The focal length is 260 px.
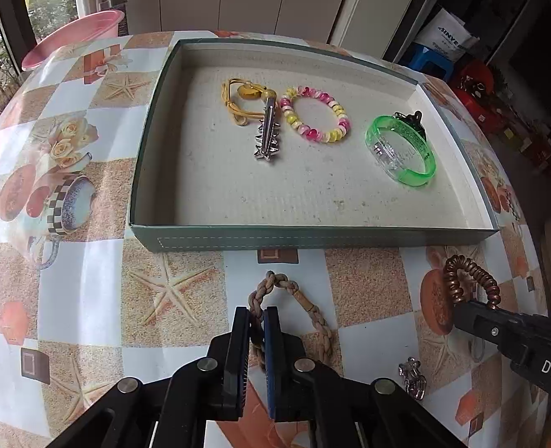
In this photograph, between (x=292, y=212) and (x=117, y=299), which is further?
(x=292, y=212)

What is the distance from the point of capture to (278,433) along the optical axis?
109 millimetres

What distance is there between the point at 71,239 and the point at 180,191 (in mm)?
82

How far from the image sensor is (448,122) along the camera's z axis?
0.758 feet

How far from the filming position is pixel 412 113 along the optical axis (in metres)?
0.275

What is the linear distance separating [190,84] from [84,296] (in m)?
0.202

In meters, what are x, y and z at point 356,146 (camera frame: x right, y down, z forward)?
(0.070, -0.068, 0.209)

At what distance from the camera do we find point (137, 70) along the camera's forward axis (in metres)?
0.217

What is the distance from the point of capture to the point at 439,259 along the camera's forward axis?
18.4cm

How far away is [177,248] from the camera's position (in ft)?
0.445

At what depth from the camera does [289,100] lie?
206 millimetres

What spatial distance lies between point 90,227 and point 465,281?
301 millimetres

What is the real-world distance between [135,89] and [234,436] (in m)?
0.293

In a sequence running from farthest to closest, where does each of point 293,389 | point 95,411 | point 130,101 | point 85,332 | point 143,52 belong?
point 143,52 > point 130,101 > point 85,332 > point 293,389 > point 95,411

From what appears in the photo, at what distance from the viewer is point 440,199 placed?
0.694 feet

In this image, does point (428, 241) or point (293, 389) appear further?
point (428, 241)

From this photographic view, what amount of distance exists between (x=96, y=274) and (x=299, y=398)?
5.22 inches

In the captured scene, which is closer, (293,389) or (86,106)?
(293,389)

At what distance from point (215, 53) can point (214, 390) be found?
0.278 metres

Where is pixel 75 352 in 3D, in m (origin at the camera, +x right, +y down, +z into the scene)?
(-0.116, 0.072, 0.101)

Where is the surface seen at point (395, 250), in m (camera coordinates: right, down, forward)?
(0.090, 0.018, 0.177)

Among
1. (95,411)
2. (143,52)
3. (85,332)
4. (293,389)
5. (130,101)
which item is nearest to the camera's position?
(95,411)

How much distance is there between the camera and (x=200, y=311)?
0.132 metres
